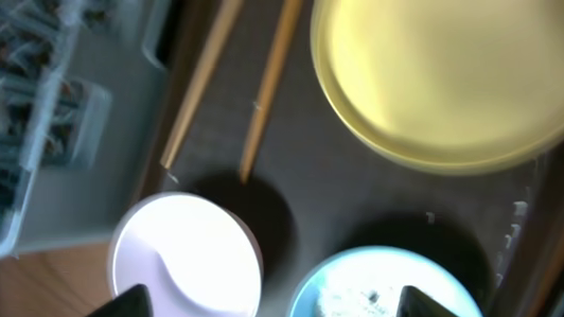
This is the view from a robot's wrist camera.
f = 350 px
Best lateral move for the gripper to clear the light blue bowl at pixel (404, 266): left.
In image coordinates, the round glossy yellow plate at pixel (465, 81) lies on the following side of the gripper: right.
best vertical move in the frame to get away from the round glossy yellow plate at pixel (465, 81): down
